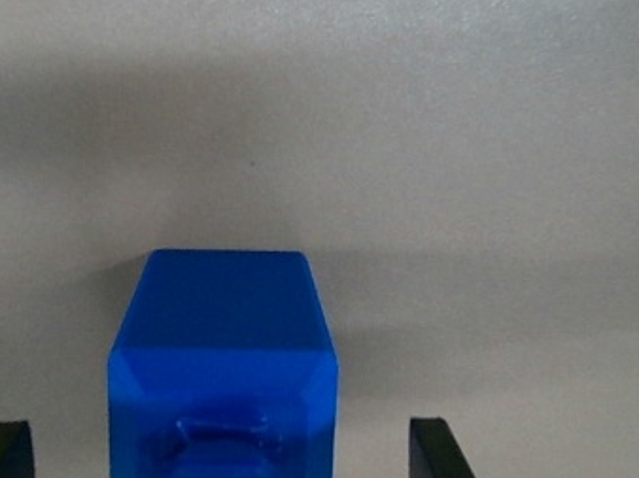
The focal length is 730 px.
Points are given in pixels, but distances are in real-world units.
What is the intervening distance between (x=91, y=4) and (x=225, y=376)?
0.109m

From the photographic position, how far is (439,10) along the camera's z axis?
198 mm

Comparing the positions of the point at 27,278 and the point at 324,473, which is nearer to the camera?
the point at 324,473

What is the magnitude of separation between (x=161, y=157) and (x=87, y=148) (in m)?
0.021

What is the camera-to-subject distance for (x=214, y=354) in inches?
5.77

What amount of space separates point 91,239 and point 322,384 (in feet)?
0.305

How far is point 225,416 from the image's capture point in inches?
5.71

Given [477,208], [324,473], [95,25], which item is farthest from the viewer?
[477,208]

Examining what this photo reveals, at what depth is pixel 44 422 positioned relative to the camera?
221 mm

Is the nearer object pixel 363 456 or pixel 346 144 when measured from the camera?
pixel 346 144

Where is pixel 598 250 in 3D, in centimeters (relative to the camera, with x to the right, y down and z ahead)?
(8.2, 0.3, 22.2)

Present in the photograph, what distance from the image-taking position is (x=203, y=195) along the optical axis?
0.206 metres

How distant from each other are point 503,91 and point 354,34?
4.5 centimetres

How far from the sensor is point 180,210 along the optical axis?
207 mm

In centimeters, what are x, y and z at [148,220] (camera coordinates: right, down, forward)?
(-4.9, -0.6, 20.7)

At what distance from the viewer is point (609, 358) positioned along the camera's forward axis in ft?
0.762

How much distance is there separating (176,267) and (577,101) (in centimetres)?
12.2

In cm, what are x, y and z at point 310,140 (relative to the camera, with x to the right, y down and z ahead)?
(-0.3, -2.8, 20.5)

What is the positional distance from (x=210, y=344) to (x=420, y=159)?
0.090 m

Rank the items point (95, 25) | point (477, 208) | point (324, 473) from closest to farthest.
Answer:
point (324, 473), point (95, 25), point (477, 208)

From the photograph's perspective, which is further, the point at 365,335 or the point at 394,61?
the point at 365,335

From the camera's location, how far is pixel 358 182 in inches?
8.24

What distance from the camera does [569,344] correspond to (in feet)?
0.754
